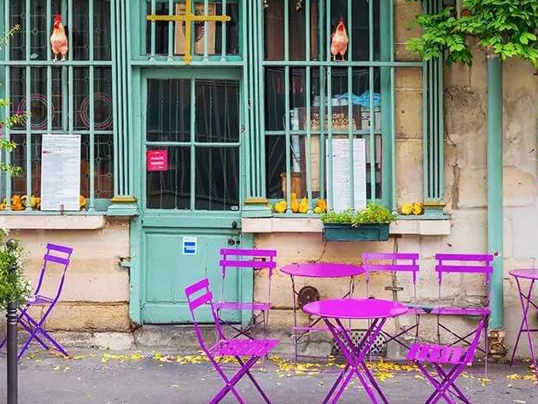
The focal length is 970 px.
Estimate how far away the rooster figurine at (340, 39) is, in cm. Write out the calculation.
Edges: (342, 19), (336, 59)
Actual span ≈ 36.9 cm
Apparent span = sqrt((342 - 336)^2 + (59 - 19)^2) = 40 px
Distance = focal length * actual span / apparent span = 970 * 36.9 / 40 = 894.8 cm
